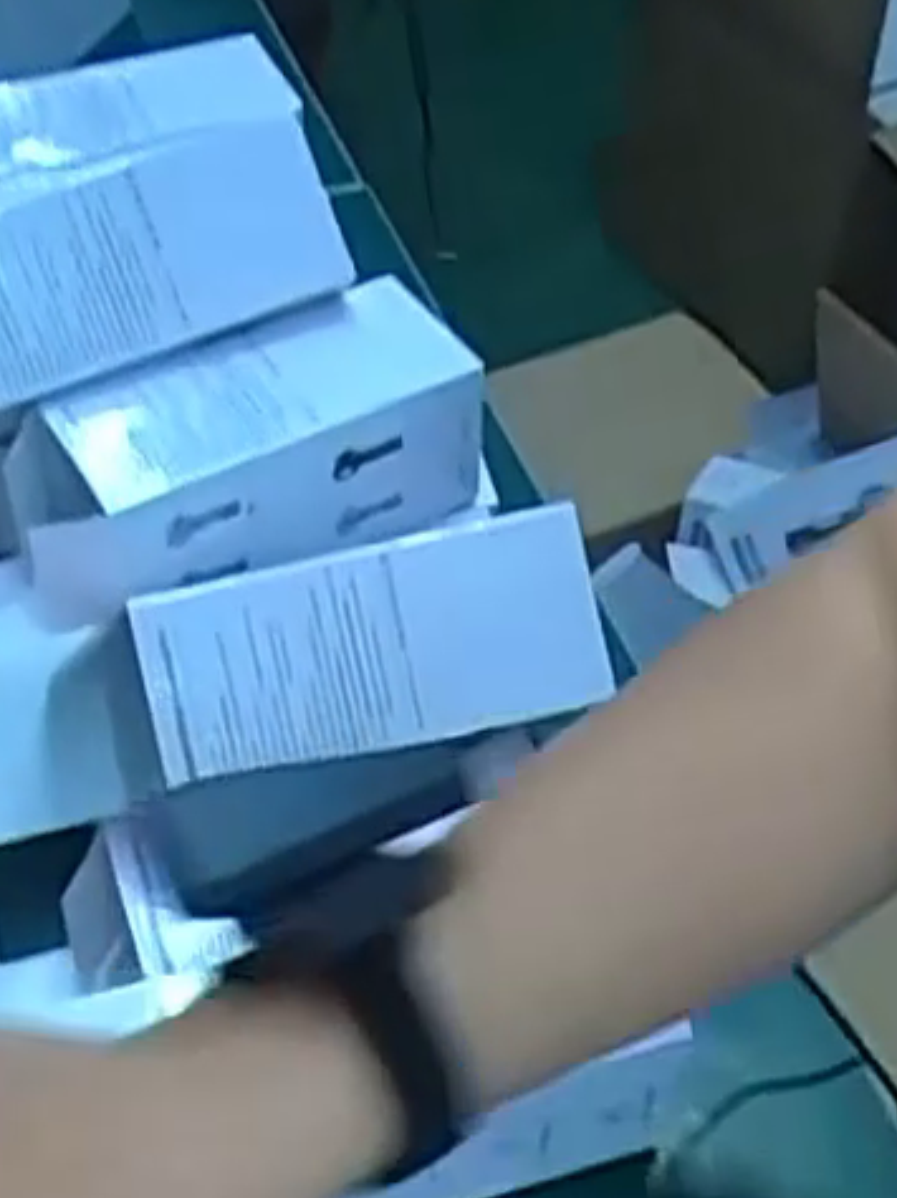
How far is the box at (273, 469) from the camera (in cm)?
63.3
